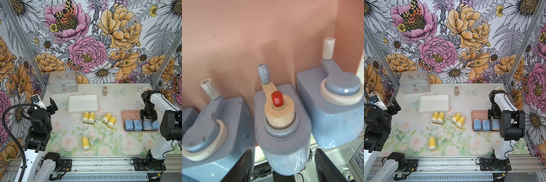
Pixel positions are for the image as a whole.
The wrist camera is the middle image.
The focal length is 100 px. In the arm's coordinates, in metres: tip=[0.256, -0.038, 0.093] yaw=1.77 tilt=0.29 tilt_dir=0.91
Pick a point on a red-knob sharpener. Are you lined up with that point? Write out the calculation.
Red-knob sharpener: at (282, 123)
Going straight down, the gripper lands at: (274, 95)
Offset right in the picture: about -0.001 m
Offset up in the picture: about 0.033 m (measured parallel to the ground, though from here the point appears below the landing spot)
Picture right, in the arm's axes = (cos(yaw), sin(yaw)) = (cos(1.77), sin(1.77)) = (-0.198, 0.980)
Picture up, in the arm's axes = (-sin(yaw), cos(yaw)) = (-0.980, -0.198)
Move = offset right * picture right + offset up * picture up = -0.001 * (-0.198, 0.980) + 0.033 * (-0.980, -0.198) = (-0.032, -0.008) m
New position = tip + move = (0.256, -0.038) + (-0.032, -0.008) = (0.224, -0.046) m
Length of the move = sqrt((-0.032)^2 + (-0.008)^2) = 0.033 m
Lined up (within 0.02 m)? 0.033 >= 0.02, so no
